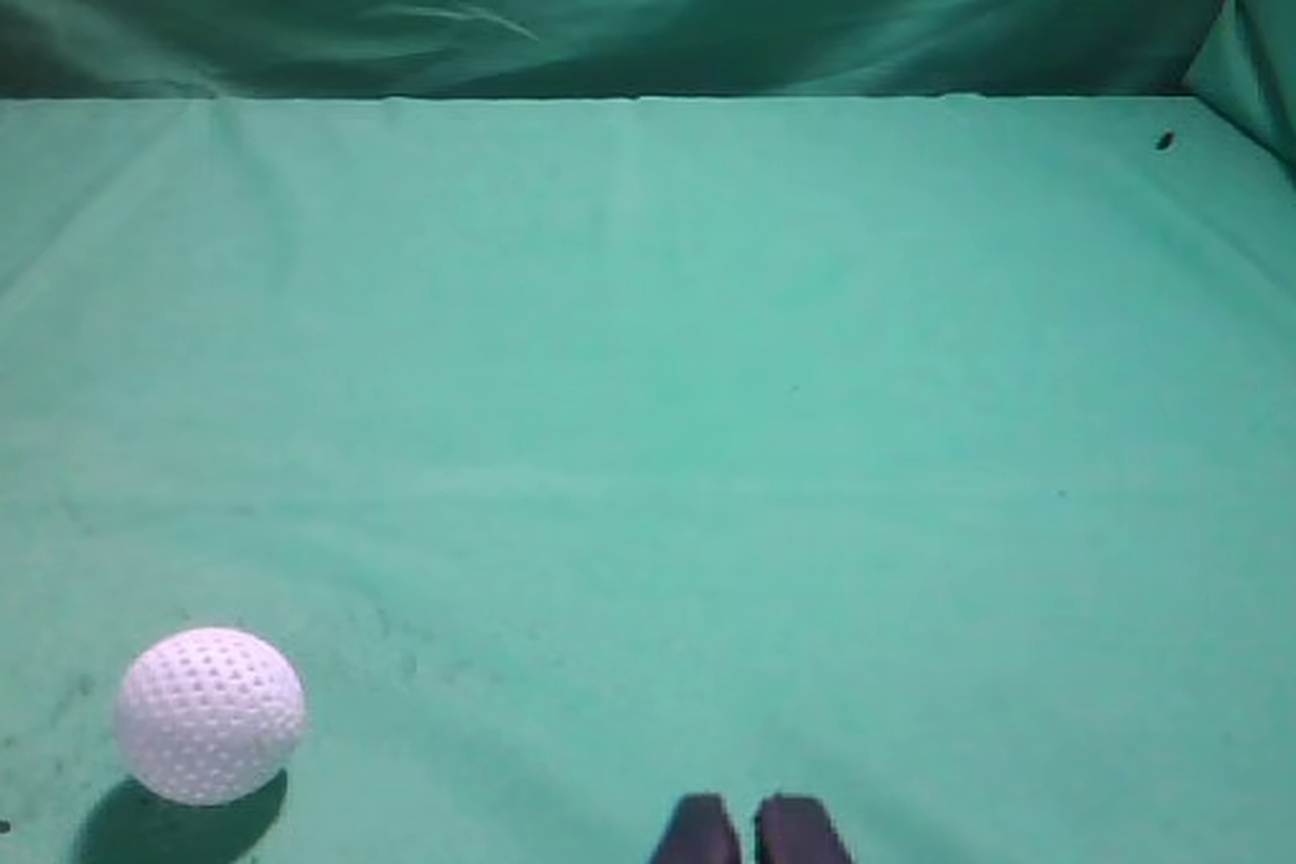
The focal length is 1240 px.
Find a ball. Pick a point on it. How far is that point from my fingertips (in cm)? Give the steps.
Where the fingertips would meet: pixel (735, 784), depth ≈ 12.1 cm
Ball: pixel (209, 702), depth ≈ 26.1 cm
Ahead = object depth − fingertip depth = 26.1 − 12.1 = 14.0 cm
Right of the fingertips ≈ -11.1 cm
Down from the fingertips ≈ 1.2 cm
Straight-line distance = √(ahead² + right² + down²) = √(14.0² + (-11.1)² + 1.2²) = 17.9 cm
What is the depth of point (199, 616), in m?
0.334
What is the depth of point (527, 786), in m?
0.293
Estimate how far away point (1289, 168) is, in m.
0.601
